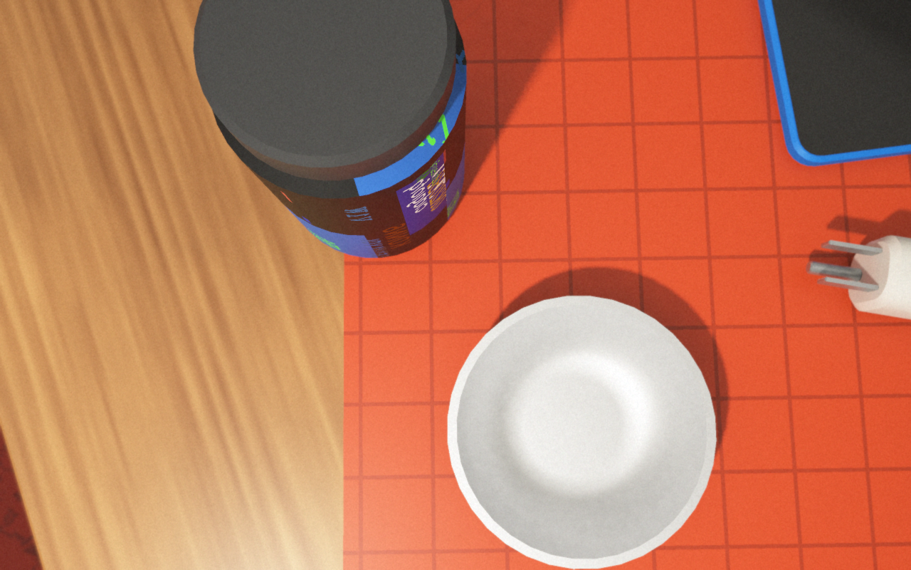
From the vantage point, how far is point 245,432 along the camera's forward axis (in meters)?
0.276

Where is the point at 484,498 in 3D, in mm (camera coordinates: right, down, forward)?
(9, 70, 252)

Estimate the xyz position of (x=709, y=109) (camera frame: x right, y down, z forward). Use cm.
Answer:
(9.6, -6.6, 29.0)

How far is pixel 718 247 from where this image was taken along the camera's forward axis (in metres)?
0.283

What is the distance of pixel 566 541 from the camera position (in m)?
0.253

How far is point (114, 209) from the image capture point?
0.940ft

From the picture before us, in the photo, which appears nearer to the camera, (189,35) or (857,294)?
(857,294)

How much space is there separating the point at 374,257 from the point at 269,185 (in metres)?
0.081

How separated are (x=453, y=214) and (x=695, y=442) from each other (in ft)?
0.381

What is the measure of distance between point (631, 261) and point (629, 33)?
8.8 cm

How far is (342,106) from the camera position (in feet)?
0.564

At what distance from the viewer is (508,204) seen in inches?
11.24

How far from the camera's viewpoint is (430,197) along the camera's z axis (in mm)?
226

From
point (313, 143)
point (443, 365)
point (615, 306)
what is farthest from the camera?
point (443, 365)

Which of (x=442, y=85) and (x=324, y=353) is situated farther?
(x=324, y=353)

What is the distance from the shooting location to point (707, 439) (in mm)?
250

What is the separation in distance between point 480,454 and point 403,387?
0.123 ft
